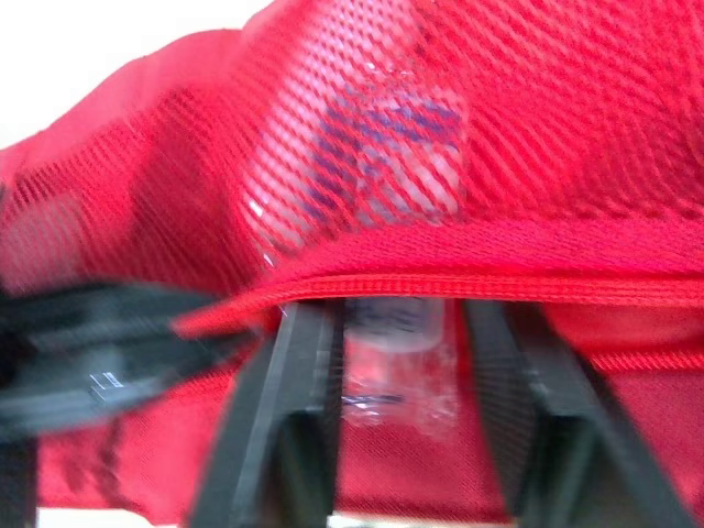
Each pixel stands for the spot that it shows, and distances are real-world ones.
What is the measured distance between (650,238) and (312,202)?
68 millimetres

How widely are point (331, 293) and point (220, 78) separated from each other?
0.100 metres

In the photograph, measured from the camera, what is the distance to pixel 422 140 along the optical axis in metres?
0.093

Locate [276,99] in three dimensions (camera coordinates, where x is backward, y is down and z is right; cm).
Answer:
(-11.5, -4.4, -2.1)

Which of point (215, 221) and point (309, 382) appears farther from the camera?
point (215, 221)

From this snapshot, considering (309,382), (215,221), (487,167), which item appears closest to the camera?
(309,382)

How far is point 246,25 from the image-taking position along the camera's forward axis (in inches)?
5.33

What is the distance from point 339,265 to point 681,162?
0.230 feet

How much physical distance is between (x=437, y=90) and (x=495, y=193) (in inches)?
1.14

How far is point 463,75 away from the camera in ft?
0.321

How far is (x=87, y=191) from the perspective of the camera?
0.455 feet

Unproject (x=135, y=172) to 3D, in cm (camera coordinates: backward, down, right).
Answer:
(-13.7, -2.9, -7.0)

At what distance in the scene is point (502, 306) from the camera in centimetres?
6.8

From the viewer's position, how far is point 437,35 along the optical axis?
0.336 feet

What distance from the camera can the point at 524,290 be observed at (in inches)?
2.56

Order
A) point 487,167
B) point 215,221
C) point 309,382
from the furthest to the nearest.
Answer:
1. point 215,221
2. point 487,167
3. point 309,382

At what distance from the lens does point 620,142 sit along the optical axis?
0.287 feet

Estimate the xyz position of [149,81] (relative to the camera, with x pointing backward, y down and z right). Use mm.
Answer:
(-153, -65, -73)

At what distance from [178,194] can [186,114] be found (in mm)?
29

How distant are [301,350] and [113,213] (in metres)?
0.101

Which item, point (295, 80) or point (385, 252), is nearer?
point (385, 252)

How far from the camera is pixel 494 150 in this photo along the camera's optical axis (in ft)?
0.292

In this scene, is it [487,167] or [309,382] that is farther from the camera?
[487,167]
